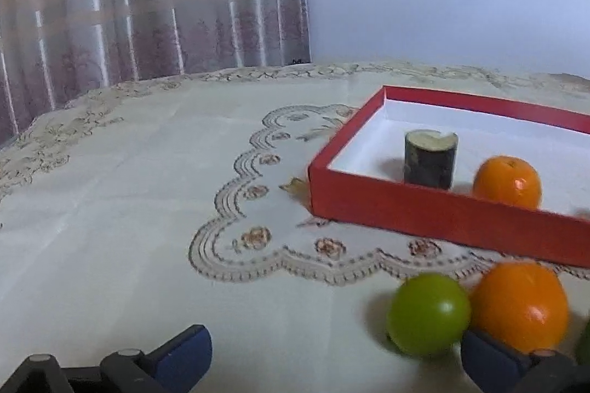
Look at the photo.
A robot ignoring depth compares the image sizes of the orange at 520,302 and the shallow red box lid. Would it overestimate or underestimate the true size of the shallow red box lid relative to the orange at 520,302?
Underestimate.
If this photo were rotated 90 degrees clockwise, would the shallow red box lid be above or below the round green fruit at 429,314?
Below.
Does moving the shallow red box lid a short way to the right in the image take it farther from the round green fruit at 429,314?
Yes.
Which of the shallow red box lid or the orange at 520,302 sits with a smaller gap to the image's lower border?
The orange.
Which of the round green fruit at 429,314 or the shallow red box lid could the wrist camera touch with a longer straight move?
The shallow red box lid.
